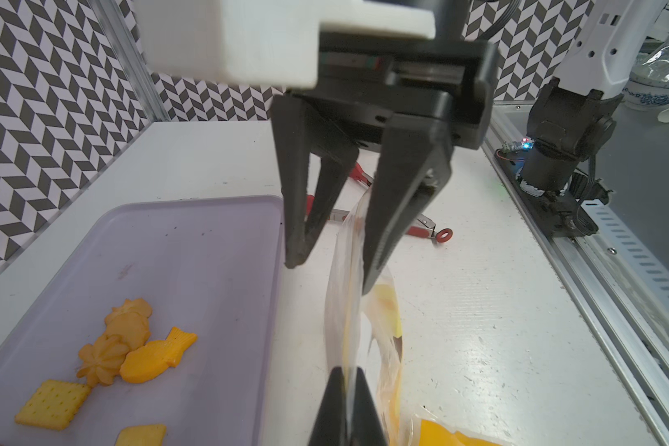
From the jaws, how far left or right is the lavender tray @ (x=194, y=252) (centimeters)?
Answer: left 17.4
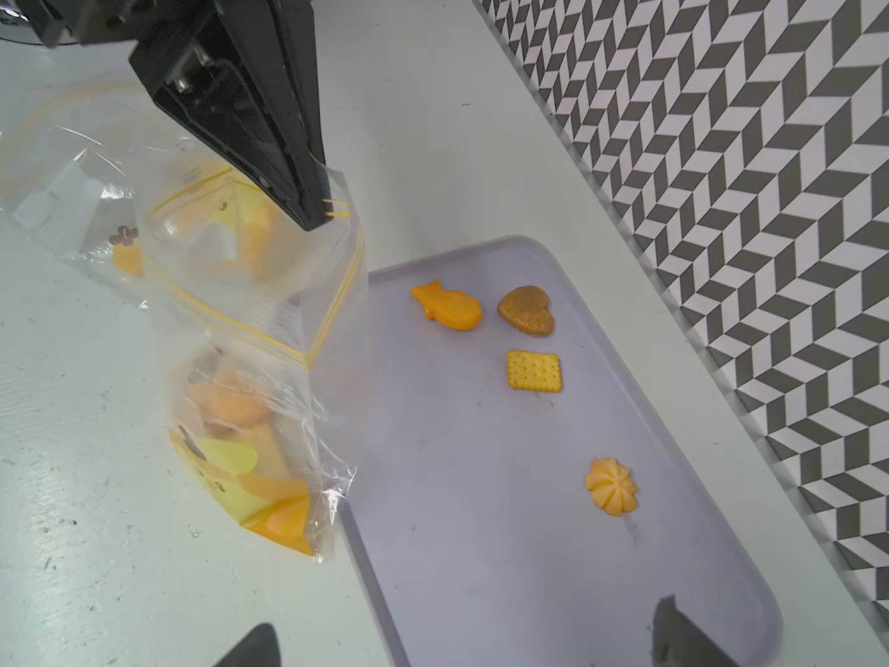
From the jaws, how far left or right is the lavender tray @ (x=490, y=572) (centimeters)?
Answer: right 3.9
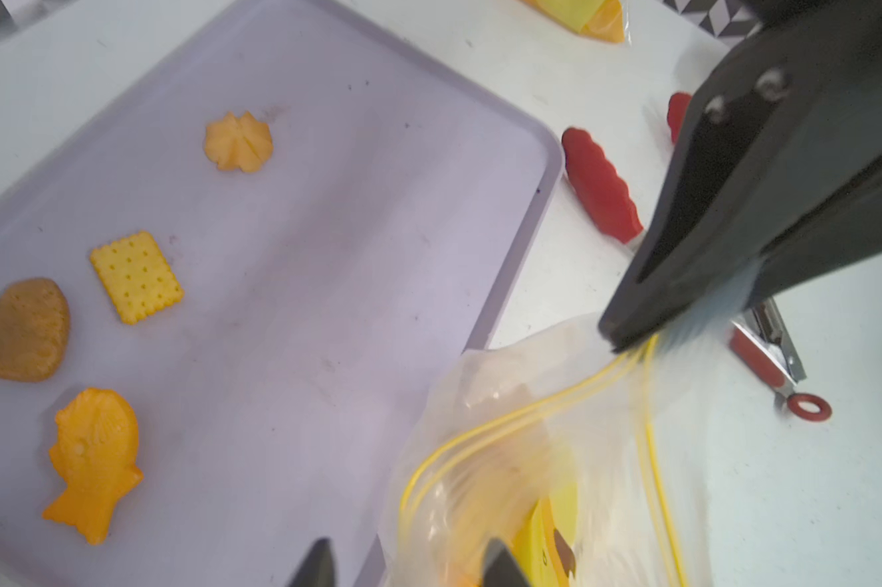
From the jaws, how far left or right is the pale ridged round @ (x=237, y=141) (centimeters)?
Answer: left 9.6
